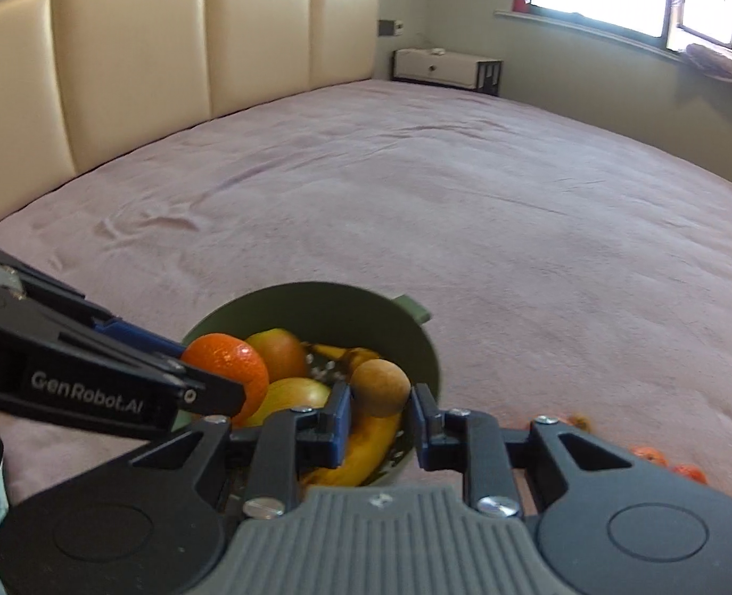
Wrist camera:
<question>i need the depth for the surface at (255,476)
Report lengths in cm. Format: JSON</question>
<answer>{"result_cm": 6.8}</answer>
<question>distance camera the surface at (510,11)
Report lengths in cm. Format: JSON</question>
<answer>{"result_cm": 171.8}</answer>
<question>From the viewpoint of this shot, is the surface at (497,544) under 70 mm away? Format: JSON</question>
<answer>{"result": true}</answer>
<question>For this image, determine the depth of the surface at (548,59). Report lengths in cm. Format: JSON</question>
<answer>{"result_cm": 175.5}</answer>
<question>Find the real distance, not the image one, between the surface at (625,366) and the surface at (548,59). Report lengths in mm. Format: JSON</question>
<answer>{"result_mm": 2109}</answer>
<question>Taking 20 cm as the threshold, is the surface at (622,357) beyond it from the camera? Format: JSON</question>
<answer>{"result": true}</answer>
